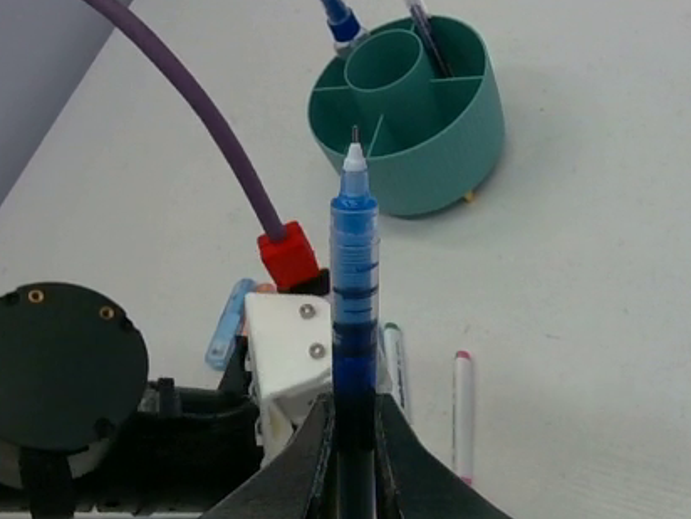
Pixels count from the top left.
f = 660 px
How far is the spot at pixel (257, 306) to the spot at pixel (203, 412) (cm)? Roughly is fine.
Best guess: 6 cm.
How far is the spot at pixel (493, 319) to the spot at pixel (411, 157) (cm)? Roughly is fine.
Best guess: 13 cm.
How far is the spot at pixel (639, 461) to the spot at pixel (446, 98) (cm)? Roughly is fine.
Best guess: 29 cm.
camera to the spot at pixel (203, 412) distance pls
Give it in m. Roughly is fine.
The spot at pixel (203, 412) sits about 0.28 m away.
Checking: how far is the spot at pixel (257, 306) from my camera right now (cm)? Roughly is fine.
25 cm.
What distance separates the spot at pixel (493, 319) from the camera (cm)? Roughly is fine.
Depth: 49 cm.
